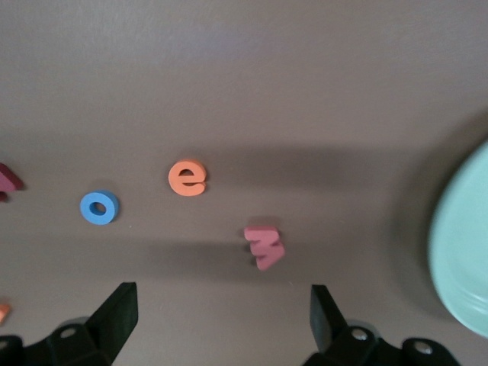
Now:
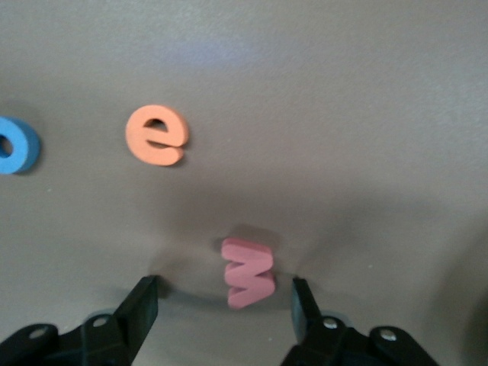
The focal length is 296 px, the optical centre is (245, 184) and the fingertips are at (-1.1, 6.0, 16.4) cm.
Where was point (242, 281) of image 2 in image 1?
[262, 251]
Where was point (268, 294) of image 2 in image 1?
[281, 256]
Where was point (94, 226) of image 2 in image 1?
[162, 240]
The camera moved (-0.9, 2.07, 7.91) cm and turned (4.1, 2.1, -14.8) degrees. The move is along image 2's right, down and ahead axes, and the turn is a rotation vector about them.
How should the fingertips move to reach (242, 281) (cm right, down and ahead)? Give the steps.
Same point in image 1: (262, 251)
Lens distortion: small
Corrected for the turn = (262, 251) rotated by (-4.1, -2.1, 14.8) degrees = (231, 274)
Shift in x = 231 - 242 = -11 px
Pixels from centre = 231 - 245 = -14 px
Depth = (focal length · move right - pixels from centre · move ahead) / shift = (296 · (-0.9) - (-14) · 7.91) / (-11) = (-266.4 - (-110.74)) / (-11) = -155.66 / (-11) = 14.2 cm
Right of the camera = (x - centre x) · depth / focal length = (242 - 245) · 14.2 / 296 = -0.1 cm
Down from the camera = (y - centre y) · depth / focal length = (281 - 184) · 14.2 / 296 = 4.7 cm
From the fingertips = (right, down, depth) - fingertips = (-0.1, 4.7, 14.2) - (-1.1, 6.0, 16.4) = (1.0, -1.3, -2.2) cm
If I closed now, would that point be between the fingertips? maybe
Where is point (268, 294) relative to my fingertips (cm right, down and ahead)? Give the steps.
Same point in image 1: (281, 256)
Lens distortion: small
Corrected for the turn = (281, 256) rotated by (-4.1, -2.1, 14.8) degrees = (248, 284)
Shift in x = 248 - 268 = -20 px
Pixels from centre = 248 - 245 = 3 px
Depth = (focal length · move right - pixels from centre · move ahead) / shift = (296 · (-0.9) - 3 · 7.91) / (-20) = (-266.4 - 23.73) / (-20) = -290.13 / (-20) = 14.5 cm
Right of the camera = (x - centre x) · depth / focal length = (268 - 245) · 14.5 / 296 = 1.1 cm
Down from the camera = (y - centre y) · depth / focal length = (294 - 184) · 14.5 / 296 = 5.4 cm
From the fingertips = (right, down, depth) - fingertips = (1.1, 5.4, 14.5) - (-1.1, 6.0, 16.4) = (2.2, -0.6, -1.9) cm
If I closed now, would that point be between the fingertips? maybe
